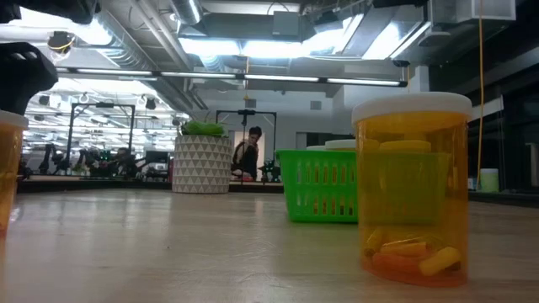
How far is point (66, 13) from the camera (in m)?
0.187
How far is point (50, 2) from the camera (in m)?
0.178
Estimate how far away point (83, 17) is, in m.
0.192
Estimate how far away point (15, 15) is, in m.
0.183
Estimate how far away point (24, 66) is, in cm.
23.0
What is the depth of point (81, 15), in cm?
18.9
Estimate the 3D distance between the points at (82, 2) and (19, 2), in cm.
4.5
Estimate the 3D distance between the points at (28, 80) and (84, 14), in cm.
6.4
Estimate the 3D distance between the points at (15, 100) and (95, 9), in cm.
8.5
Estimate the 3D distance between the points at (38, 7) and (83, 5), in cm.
3.6
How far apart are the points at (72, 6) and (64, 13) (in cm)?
1.3
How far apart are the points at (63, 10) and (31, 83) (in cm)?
6.1
